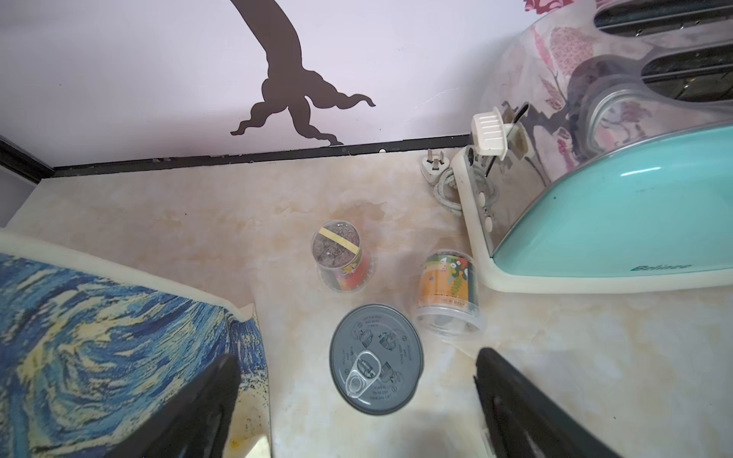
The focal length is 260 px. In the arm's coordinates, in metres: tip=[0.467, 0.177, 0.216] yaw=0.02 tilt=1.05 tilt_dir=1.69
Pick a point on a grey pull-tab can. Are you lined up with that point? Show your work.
Grey pull-tab can: at (376, 358)
Spot straight below the gripper: (386, 387)
Gap right in the image ≈ -0.007 m
Gap up in the image ≈ 0.018 m
Image right, in the arm's axes = (cos(yaw), sin(yaw)) = (cos(0.02), sin(0.02)) = (1.000, 0.020)
Image up, in the arm's axes = (-sin(yaw), cos(yaw)) = (-0.020, 1.000)
Move = gap right × image right + gap up × image up = -0.007 × (1.000, 0.020) + 0.018 × (-0.020, 1.000) = (-0.007, 0.018) m
Goal = tip + move = (0.467, 0.177) + (-0.007, 0.018) = (0.460, 0.195) m
Distance to move = √((-0.007)² + 0.018²) = 0.019 m
Lined up (within 0.02 m)? 0.019 < 0.02, so yes
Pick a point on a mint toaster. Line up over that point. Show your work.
Mint toaster: at (614, 221)
Spot straight below the gripper: (386, 387)
Gap right in the image ≈ 0.170 m
Gap up in the image ≈ 0.093 m
Image right, in the arm's axes = (cos(yaw), sin(yaw)) = (cos(0.02), sin(0.02)) = (1.000, 0.020)
Image up, in the arm's axes = (-sin(yaw), cos(yaw)) = (-0.020, 1.000)
Move = gap right × image right + gap up × image up = 0.170 × (1.000, 0.020) + 0.093 × (-0.020, 1.000) = (0.168, 0.096) m
Goal = tip + move = (0.467, 0.177) + (0.168, 0.096) = (0.635, 0.273) m
Distance to move = √(0.168² + 0.096²) = 0.193 m
Already lined up (within 0.02 m)? 0.193 ≥ 0.02, so no
